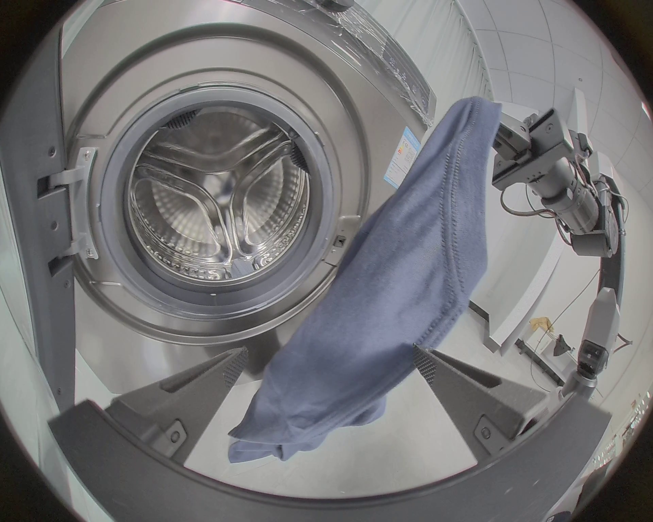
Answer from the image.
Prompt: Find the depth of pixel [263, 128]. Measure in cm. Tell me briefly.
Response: Depth: 38.5 cm.

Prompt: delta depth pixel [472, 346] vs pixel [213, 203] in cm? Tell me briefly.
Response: 68.8 cm, approximately.

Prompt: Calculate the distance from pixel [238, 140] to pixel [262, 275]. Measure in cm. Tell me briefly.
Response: 34.5 cm or so.

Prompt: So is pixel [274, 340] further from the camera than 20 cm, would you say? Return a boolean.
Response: True

